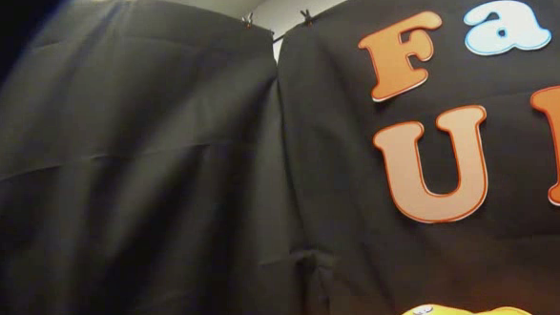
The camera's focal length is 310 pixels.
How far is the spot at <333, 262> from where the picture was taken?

It's 94.9 centimeters away.

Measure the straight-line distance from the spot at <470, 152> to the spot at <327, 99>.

54.5 centimeters or so.

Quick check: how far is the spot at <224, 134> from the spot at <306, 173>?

~32.8 centimeters

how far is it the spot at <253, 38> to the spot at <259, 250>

Estimated: 92.8 centimeters.

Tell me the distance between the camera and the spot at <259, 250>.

It's roughly 89.4 centimeters from the lens.

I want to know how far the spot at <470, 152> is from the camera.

That's 67.7 centimeters.

